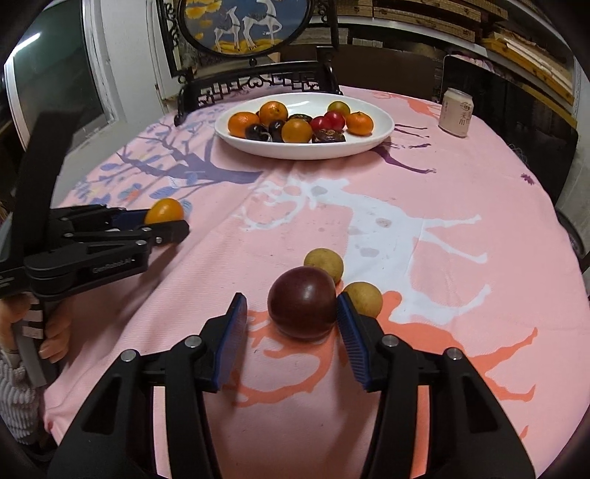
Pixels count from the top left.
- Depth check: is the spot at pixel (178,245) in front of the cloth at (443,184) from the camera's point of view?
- Yes
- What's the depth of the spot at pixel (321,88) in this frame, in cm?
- 46 centimeters
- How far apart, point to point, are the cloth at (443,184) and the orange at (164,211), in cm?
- 29 centimeters
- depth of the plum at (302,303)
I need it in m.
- 0.11 meters
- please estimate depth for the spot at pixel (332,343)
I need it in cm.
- 12 centimeters
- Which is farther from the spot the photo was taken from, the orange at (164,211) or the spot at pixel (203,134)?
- The spot at pixel (203,134)
